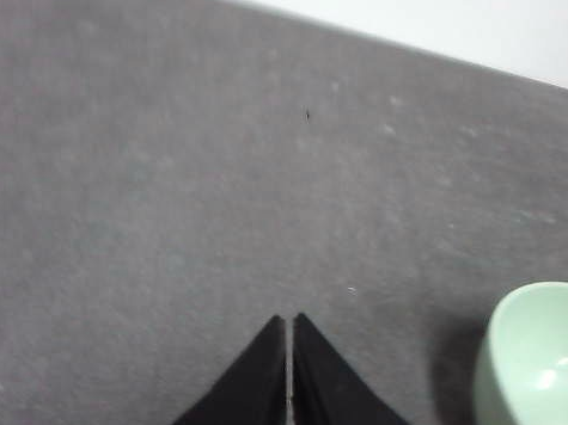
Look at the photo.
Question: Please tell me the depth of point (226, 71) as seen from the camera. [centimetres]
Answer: ~50 cm.

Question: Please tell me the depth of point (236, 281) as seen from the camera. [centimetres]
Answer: ~29 cm.

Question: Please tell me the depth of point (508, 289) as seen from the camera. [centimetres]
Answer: ~35 cm.

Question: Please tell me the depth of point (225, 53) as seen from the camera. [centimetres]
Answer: ~53 cm.

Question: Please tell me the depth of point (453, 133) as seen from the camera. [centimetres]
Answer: ~52 cm.

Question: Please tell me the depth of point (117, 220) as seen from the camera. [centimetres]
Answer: ~30 cm.

